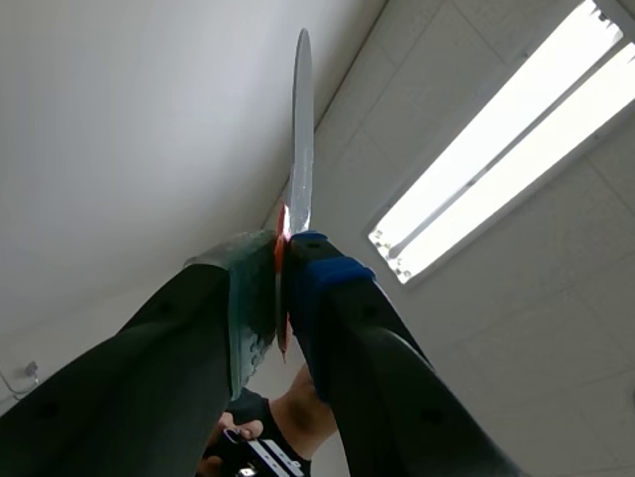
farther of the point at [343, 97] and the point at [420, 56] ... the point at [343, 97]
direct distance the point at [343, 97]–the point at [113, 231] ... 0.97 metres
distance from the point at [550, 286] to the point at [506, 188] ... 0.31 metres
